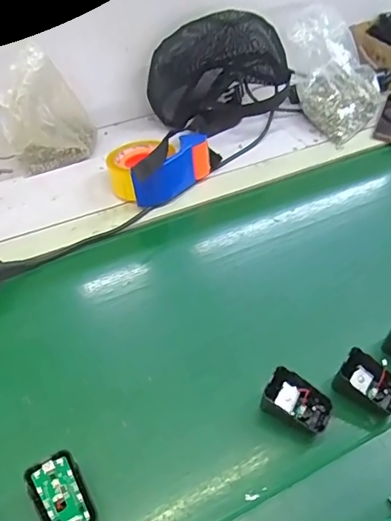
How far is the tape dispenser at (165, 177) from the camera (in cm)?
71.3
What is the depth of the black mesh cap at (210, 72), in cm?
82.0
